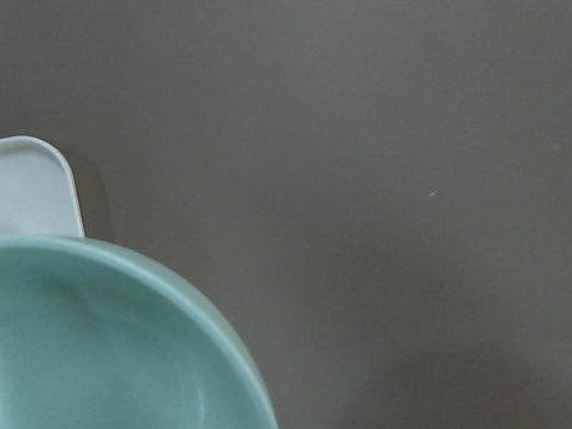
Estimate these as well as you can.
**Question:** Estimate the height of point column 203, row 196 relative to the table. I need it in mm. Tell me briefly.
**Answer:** Relative to the table, the height of point column 203, row 196 is 0mm.

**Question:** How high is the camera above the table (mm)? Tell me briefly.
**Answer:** The lens's height over the table is 380mm.

